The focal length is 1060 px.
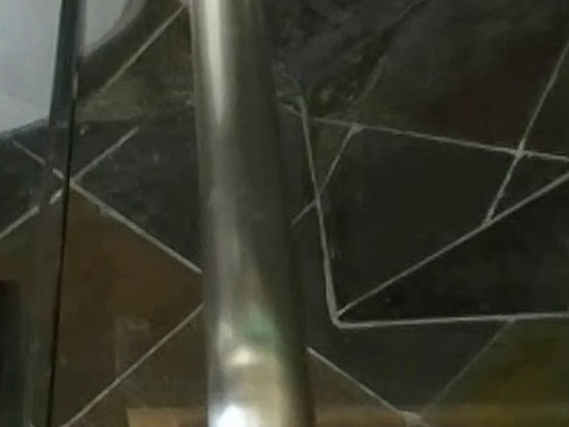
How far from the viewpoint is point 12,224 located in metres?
1.357

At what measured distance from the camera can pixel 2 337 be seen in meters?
0.133

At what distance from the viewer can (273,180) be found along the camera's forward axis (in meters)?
0.227

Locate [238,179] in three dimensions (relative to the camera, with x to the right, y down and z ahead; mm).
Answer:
(-10, -7, 223)

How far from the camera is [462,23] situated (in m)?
1.395

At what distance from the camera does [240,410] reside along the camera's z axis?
192 millimetres

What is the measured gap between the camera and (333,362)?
4.514 ft

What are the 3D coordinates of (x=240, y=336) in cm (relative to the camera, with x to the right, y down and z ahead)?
(-0.9, 2.3, 20.0)

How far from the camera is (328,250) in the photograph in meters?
1.417

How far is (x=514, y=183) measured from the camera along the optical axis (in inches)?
49.50

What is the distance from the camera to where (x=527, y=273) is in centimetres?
127.2
